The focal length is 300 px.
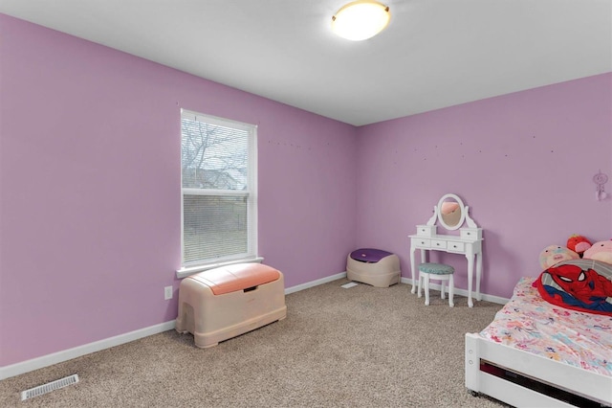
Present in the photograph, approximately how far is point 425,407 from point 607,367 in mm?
931

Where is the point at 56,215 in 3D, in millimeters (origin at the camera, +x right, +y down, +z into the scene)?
(-1820, 80, 2219)

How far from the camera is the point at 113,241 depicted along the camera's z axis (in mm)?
2471

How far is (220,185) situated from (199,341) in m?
1.54

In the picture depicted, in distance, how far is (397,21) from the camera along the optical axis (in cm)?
204

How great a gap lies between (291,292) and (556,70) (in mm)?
3594

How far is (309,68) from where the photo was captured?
279 cm

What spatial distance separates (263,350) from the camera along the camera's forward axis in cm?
241

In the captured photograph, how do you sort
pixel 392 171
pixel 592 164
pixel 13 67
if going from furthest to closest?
1. pixel 392 171
2. pixel 592 164
3. pixel 13 67

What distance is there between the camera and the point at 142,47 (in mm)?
2426

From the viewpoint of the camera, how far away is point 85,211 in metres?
2.34

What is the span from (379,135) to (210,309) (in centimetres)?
343

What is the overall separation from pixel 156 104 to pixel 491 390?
3270mm

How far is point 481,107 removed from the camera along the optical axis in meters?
3.60

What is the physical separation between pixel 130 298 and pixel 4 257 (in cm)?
88

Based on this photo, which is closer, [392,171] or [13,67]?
[13,67]

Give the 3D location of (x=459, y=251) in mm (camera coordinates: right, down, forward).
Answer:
(1771, 546, 3504)

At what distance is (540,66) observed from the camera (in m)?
2.72

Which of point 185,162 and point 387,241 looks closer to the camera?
point 185,162

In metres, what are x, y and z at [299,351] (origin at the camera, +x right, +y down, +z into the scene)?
(-0.05, 1.16, 2.40)

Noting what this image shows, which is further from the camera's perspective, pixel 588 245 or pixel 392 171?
pixel 392 171

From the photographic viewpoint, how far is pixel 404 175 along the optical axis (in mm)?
4328

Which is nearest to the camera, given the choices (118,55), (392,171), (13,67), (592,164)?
(13,67)
